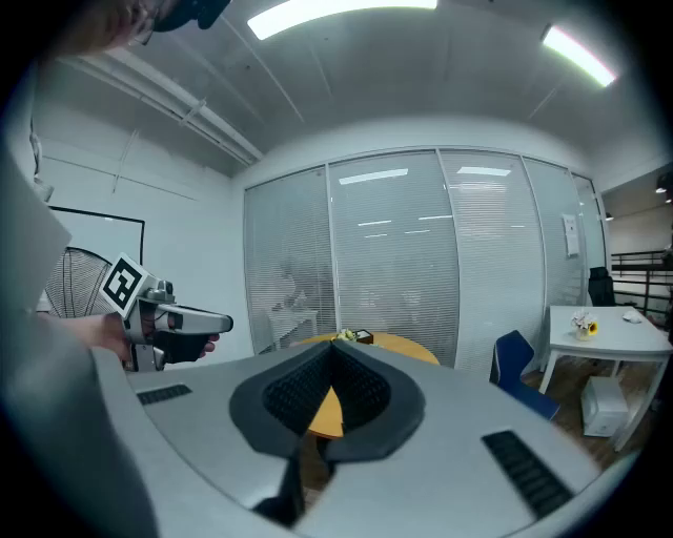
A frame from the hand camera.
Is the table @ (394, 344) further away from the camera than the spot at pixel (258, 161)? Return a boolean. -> False
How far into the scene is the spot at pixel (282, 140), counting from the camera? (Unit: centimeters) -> Approximately 166.6 cm.
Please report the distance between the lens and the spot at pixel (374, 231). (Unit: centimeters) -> Roughly 138.3 cm from the viewpoint.
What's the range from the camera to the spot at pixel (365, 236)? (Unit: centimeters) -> Depth: 140.3 cm.
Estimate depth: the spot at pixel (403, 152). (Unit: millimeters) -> I'd say 1313 mm.
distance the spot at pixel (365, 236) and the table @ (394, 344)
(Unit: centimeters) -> ~91.8 cm
